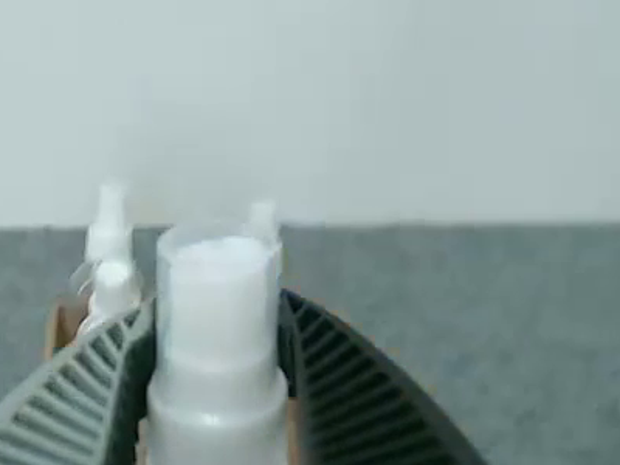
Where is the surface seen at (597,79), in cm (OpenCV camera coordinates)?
(22.2, -11.9, 56.1)

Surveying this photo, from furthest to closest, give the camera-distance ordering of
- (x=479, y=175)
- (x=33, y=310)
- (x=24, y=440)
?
(x=479, y=175), (x=33, y=310), (x=24, y=440)

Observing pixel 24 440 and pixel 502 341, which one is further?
pixel 502 341

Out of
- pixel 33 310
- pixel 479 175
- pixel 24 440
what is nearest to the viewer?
pixel 24 440

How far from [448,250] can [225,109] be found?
202mm

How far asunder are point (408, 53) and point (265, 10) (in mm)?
113

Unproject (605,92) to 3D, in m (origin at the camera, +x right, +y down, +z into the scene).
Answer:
(0.232, -0.111, 0.571)

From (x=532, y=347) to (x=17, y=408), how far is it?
442 mm

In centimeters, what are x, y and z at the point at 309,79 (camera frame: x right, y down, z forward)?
(-0.1, -11.1, 50.5)

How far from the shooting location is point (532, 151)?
595mm

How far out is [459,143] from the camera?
0.573 meters

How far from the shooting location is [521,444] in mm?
431

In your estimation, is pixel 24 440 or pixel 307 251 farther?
pixel 307 251

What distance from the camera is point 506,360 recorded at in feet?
1.562

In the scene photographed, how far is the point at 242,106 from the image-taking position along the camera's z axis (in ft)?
1.660

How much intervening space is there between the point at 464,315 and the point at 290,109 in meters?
0.193

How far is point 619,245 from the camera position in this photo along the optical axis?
593 millimetres

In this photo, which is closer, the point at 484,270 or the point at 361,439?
the point at 361,439

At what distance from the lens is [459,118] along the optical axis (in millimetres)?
557

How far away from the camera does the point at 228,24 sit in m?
0.462

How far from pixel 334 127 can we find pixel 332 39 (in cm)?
7.4

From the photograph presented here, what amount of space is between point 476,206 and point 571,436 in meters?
0.228

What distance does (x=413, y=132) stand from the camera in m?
0.557
